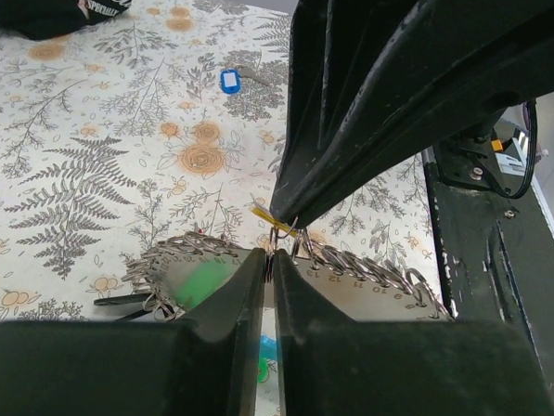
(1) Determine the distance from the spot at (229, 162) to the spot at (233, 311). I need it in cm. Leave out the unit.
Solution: 29.1
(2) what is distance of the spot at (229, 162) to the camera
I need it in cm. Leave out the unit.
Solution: 36.3
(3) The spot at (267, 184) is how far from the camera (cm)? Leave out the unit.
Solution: 35.2
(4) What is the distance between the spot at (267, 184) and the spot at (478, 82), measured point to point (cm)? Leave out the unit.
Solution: 27.4
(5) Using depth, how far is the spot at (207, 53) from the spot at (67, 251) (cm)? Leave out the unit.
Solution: 32.5
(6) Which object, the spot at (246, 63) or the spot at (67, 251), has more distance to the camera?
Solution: spot at (246, 63)
